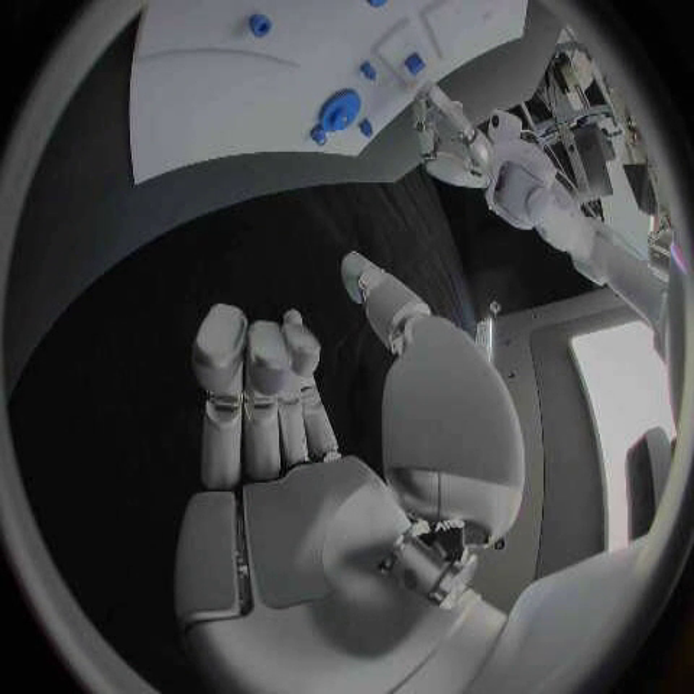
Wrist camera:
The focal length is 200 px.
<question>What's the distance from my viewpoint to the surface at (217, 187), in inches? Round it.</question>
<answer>Approx. 8 in</answer>
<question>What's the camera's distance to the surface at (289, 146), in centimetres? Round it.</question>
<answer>Approx. 23 cm</answer>
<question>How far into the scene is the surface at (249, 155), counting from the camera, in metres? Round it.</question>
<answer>Approx. 0.19 m</answer>
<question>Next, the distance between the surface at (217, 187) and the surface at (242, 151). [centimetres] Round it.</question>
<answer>Approx. 6 cm</answer>
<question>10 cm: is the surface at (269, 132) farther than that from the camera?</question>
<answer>Yes</answer>
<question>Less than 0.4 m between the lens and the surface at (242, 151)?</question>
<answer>Yes</answer>
